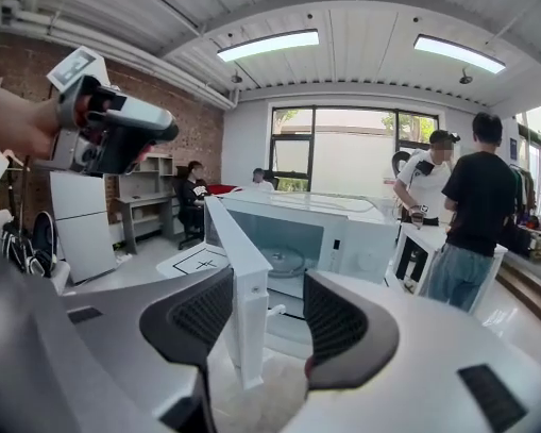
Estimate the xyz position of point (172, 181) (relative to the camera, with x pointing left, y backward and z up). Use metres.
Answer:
(1.352, -1.978, 0.451)

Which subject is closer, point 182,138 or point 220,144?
point 182,138

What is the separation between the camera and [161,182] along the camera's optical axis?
225.7 cm

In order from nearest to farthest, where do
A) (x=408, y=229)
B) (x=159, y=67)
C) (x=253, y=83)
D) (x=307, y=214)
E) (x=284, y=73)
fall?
1. (x=307, y=214)
2. (x=408, y=229)
3. (x=159, y=67)
4. (x=284, y=73)
5. (x=253, y=83)

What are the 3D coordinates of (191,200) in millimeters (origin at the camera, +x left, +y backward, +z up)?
(1099, -2108, 202)

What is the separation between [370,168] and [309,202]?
3217 mm

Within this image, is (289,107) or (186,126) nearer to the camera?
(186,126)

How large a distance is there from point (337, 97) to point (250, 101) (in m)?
1.928

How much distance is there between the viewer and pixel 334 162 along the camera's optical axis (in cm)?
308.1

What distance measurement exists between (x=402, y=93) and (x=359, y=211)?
3424mm

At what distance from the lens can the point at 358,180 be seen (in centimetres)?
300.9

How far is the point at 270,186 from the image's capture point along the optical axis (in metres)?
2.890

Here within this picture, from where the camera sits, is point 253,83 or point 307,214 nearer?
point 307,214

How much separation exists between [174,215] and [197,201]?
1.667 ft

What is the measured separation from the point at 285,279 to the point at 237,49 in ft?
7.305

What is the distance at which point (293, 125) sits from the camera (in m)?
3.158

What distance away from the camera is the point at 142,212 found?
2141 mm

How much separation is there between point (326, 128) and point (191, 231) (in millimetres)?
3283

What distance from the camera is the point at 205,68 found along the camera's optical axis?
1.986m

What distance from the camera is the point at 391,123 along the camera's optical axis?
2451mm

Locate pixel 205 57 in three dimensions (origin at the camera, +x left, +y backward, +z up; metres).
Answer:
(1.054, -1.706, 2.463)

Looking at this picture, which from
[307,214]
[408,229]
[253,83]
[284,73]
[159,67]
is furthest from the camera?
[253,83]

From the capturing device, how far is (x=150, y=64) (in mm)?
1256
